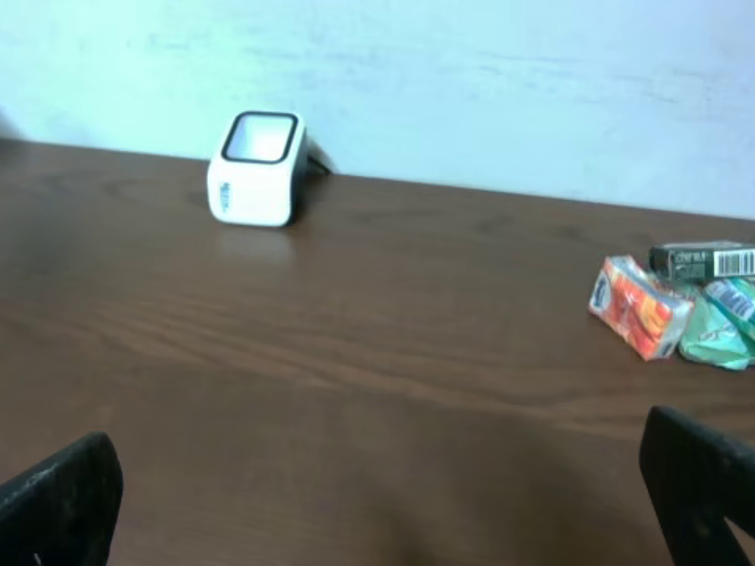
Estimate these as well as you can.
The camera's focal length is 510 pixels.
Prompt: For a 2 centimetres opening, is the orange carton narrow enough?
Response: Nope.

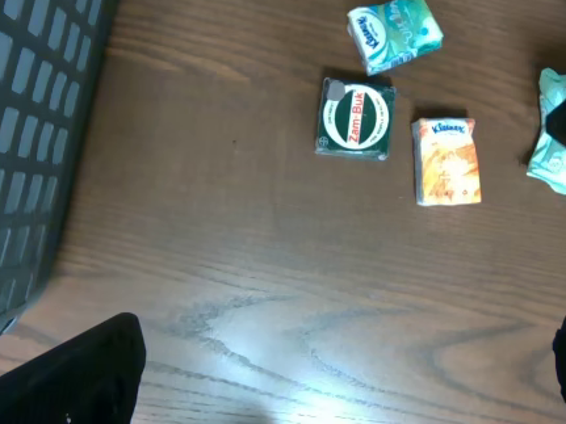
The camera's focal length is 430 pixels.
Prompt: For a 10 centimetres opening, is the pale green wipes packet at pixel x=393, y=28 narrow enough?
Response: Yep.

